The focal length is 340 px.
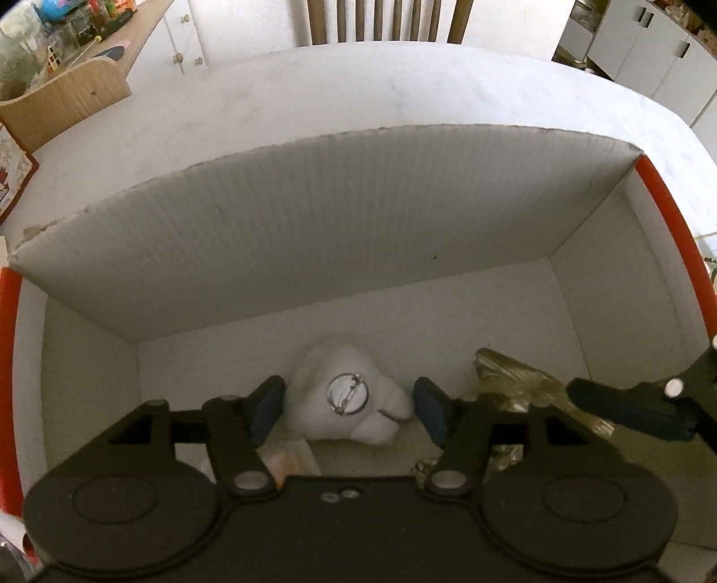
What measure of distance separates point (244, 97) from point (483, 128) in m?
0.252

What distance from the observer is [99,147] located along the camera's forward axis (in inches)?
9.36

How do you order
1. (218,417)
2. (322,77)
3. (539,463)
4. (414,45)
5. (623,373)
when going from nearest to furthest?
(539,463), (218,417), (623,373), (322,77), (414,45)

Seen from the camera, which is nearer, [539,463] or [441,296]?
[539,463]

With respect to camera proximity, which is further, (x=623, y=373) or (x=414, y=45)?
(x=414, y=45)

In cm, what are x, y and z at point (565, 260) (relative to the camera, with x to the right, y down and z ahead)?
(13.4, -2.8, 17.8)

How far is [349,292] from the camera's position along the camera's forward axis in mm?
180

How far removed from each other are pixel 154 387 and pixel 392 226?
154mm

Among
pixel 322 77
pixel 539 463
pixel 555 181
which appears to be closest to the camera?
pixel 539 463

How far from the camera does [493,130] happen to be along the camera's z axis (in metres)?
0.091

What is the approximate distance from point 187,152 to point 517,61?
1.294 ft

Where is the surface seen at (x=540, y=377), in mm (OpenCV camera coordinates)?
(90, 34, 138)

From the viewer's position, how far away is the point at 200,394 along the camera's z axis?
0.165 m

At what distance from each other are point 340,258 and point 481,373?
0.286 feet

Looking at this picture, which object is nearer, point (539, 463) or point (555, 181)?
point (539, 463)

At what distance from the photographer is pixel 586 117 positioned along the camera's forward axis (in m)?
0.267

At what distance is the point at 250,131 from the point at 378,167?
188 millimetres

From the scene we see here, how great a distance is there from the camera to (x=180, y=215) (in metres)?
0.096

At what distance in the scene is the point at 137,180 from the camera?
0.219 m

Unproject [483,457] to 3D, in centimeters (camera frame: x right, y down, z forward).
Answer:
(3.0, 3.5, 6.7)

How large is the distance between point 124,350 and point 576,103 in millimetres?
493

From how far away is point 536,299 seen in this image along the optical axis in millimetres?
186

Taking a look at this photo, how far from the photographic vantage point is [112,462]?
0.177 feet
